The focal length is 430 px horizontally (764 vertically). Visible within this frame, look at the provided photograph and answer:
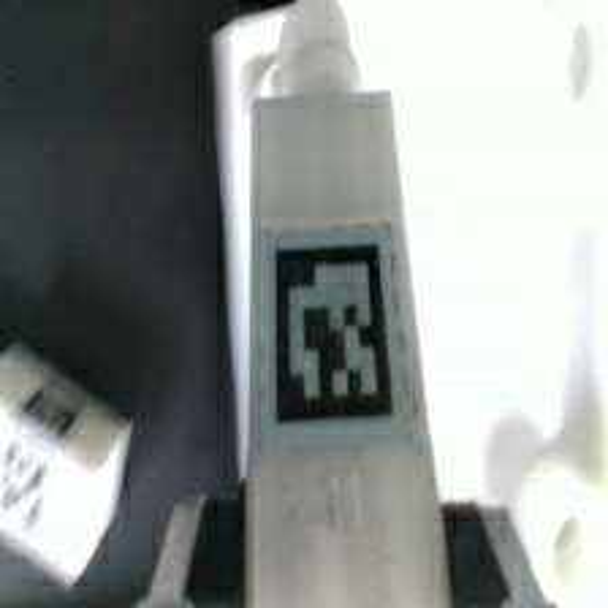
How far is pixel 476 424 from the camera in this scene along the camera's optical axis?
20.9cm

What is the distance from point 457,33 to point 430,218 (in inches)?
1.83

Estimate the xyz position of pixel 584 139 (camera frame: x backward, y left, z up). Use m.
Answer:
(-0.193, -0.124, 0.040)

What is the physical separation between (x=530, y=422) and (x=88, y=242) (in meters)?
0.218

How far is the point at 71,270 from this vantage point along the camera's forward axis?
208mm

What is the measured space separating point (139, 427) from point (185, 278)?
1.97 inches

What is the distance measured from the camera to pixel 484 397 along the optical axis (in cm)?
20.7

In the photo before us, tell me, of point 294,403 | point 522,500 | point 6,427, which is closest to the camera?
point 294,403

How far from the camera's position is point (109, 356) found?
212mm

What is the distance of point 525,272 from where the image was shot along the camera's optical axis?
20.0cm

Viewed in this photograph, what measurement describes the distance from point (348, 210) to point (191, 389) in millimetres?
149

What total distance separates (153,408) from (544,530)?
0.198 m

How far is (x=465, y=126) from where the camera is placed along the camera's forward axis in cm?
19.4

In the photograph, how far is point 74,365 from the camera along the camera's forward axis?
21.3 cm

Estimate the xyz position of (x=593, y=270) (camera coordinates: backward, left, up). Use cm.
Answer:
(-19.9, -13.2, 0.8)

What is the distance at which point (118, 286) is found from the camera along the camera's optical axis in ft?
0.682

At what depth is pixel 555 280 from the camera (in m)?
0.200

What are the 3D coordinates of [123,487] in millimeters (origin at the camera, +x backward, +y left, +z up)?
(-220, 94, -54)

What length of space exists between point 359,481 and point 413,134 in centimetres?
14.4

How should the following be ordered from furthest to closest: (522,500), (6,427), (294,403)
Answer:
(522,500) → (6,427) → (294,403)

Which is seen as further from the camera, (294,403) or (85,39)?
(85,39)

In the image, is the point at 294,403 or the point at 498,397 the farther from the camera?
the point at 498,397
